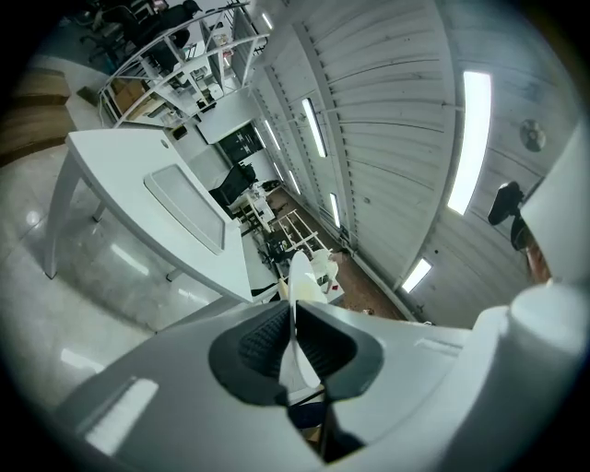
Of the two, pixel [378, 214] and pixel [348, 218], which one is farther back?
pixel [348, 218]

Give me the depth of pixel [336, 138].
2.01 meters

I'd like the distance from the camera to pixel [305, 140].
3.16 meters

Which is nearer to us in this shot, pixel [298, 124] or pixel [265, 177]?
pixel [298, 124]

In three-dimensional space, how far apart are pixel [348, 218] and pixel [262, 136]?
3.33 meters

